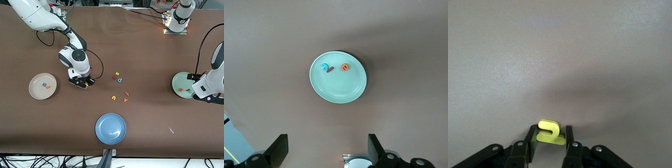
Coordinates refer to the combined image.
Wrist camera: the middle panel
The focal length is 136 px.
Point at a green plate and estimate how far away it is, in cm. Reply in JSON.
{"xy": [339, 89], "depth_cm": 50.7}
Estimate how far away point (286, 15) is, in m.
0.418
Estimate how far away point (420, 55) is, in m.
0.400
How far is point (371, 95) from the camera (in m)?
0.500
